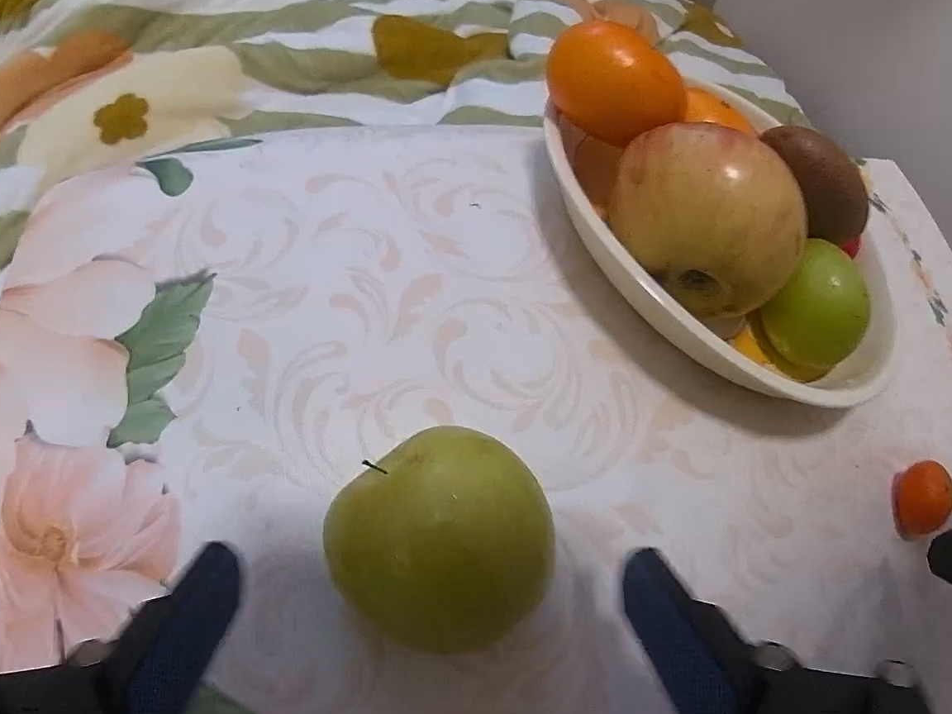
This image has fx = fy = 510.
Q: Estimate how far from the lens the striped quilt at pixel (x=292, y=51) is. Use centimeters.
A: The striped quilt at pixel (x=292, y=51) sits about 47.1 centimeters away.
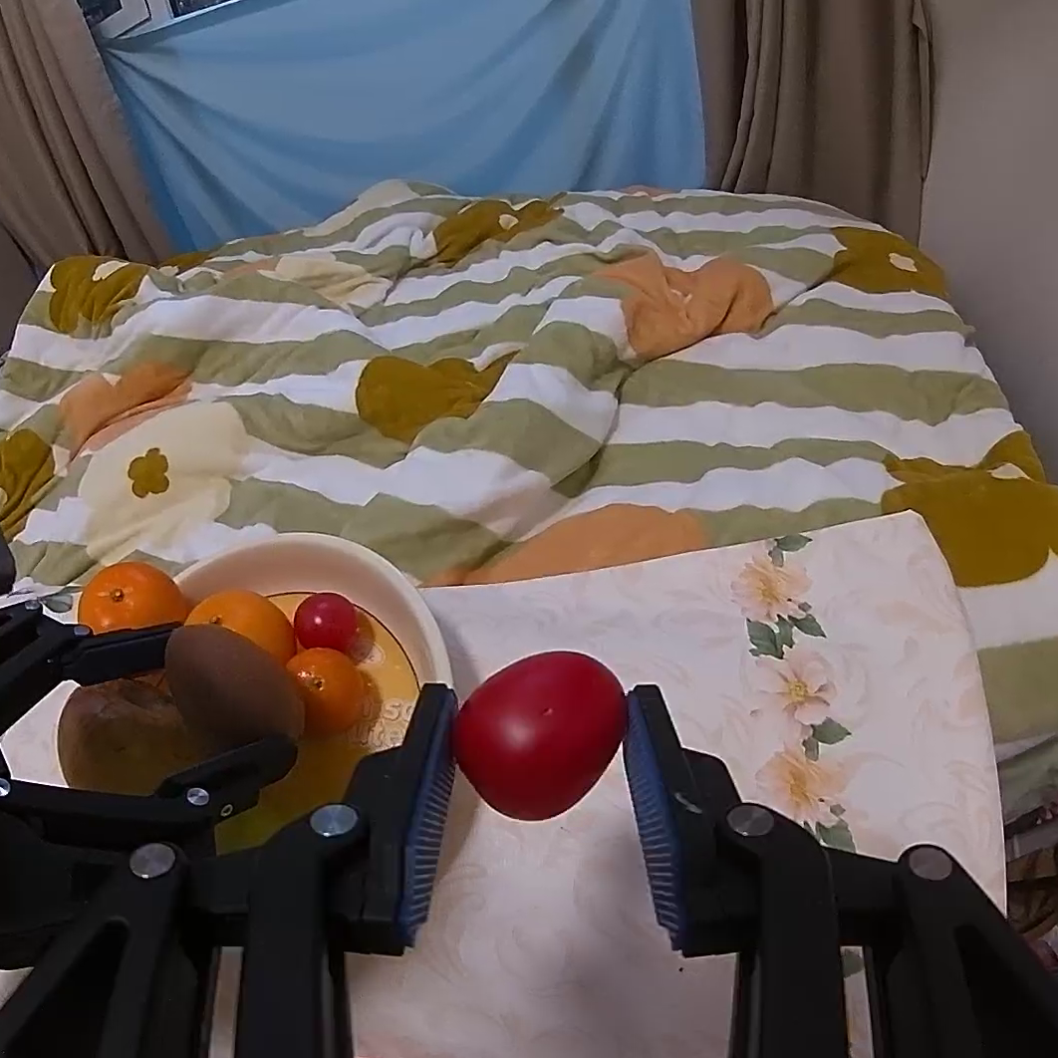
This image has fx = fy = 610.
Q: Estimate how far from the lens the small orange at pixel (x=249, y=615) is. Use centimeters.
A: The small orange at pixel (x=249, y=615) sits about 25.0 centimeters away.
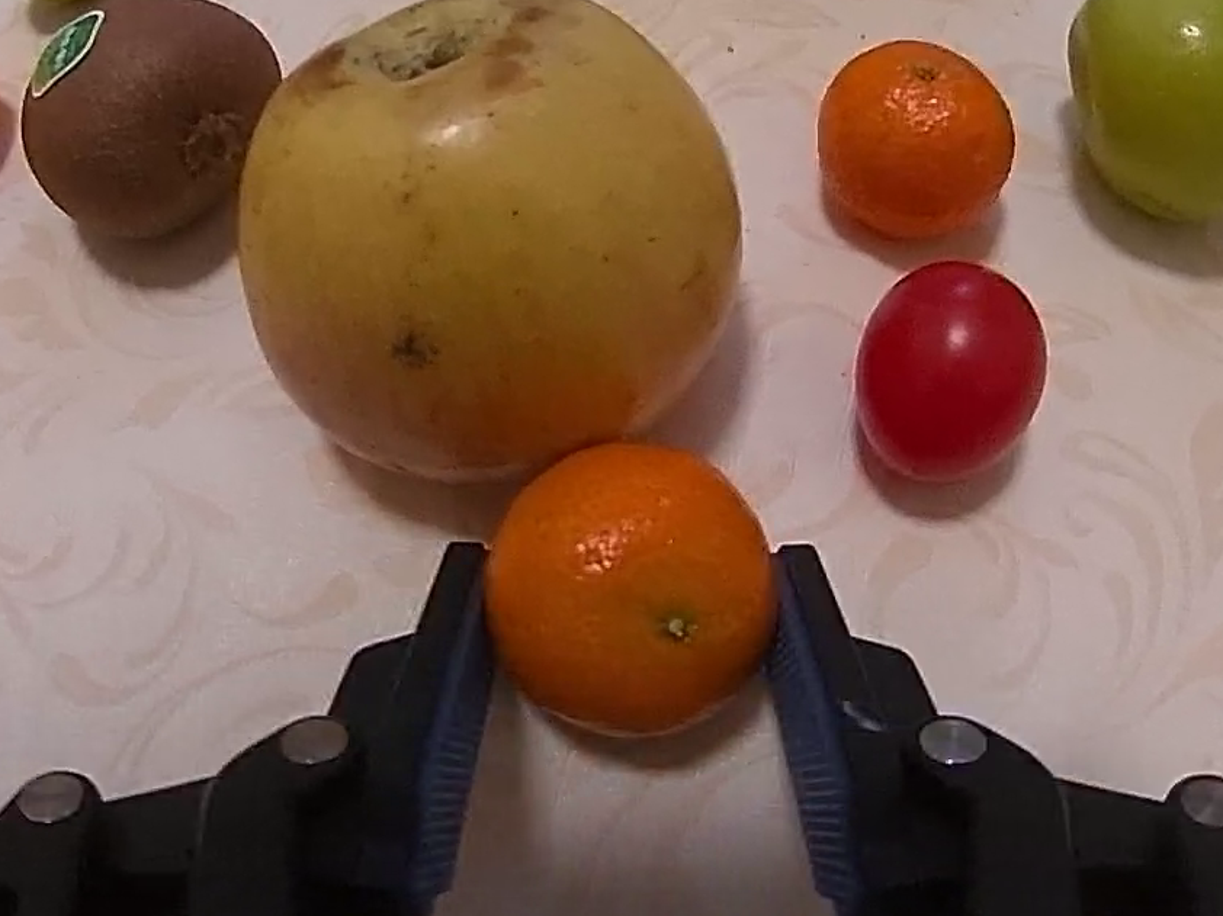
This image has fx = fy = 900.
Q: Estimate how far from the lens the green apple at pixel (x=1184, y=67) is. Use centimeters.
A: The green apple at pixel (x=1184, y=67) sits about 13.1 centimeters away.
